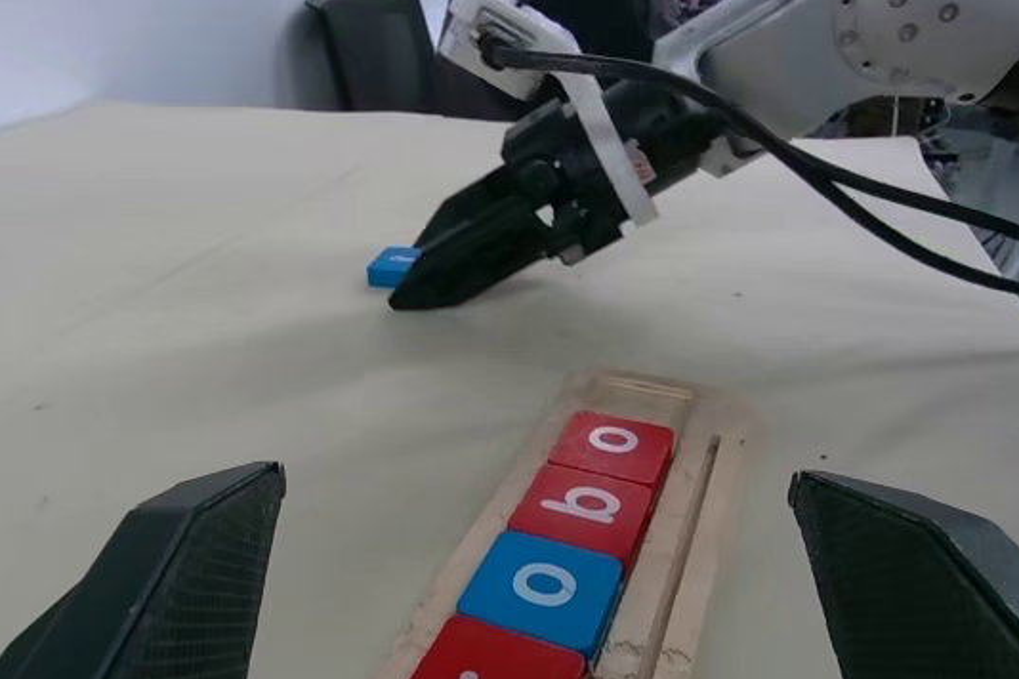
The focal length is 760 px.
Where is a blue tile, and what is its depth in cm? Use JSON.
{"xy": [535, 586], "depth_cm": 17.7}
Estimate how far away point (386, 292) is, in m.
0.366
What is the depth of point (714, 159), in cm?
29.0
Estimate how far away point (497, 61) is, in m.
0.264
